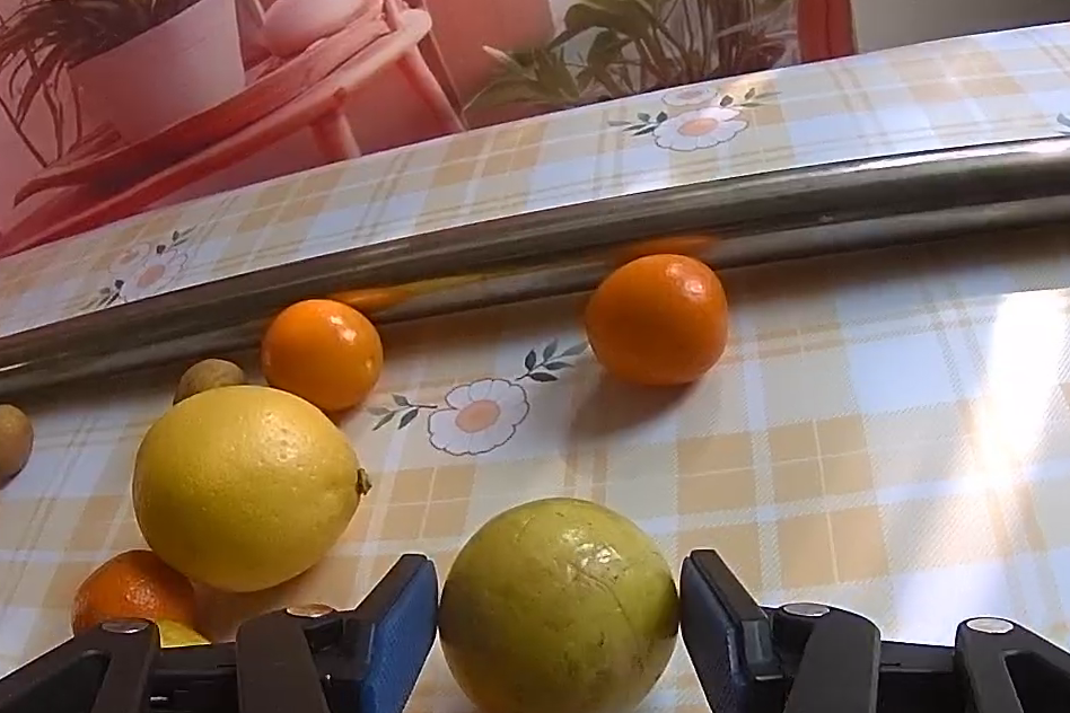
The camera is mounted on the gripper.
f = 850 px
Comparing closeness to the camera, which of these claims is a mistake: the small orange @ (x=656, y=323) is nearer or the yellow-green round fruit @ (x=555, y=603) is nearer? the small orange is nearer
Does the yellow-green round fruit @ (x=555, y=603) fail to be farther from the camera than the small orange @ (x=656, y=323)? yes
